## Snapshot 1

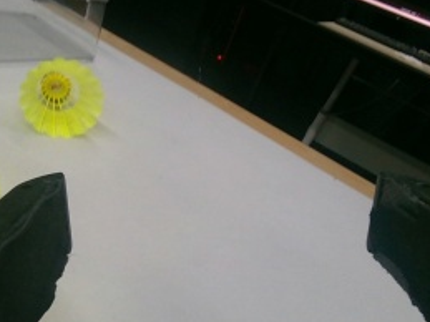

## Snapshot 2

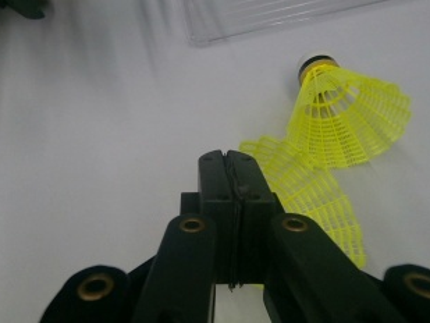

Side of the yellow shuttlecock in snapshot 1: left.
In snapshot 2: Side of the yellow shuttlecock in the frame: right.
